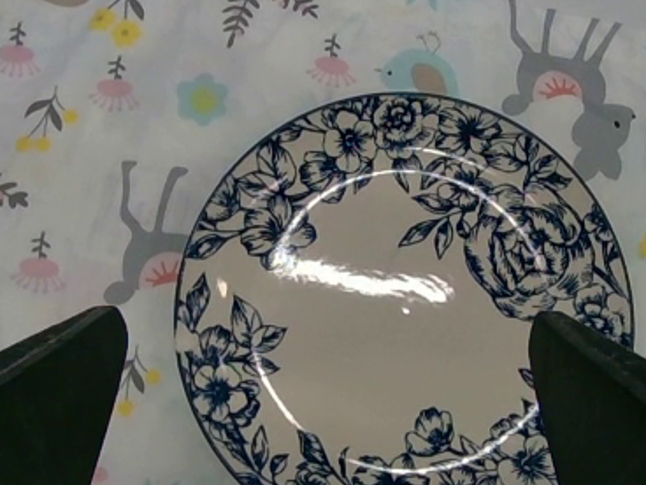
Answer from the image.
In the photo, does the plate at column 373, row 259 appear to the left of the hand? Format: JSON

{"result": false}

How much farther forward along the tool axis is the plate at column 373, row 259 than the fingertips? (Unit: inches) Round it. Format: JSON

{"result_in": 5}

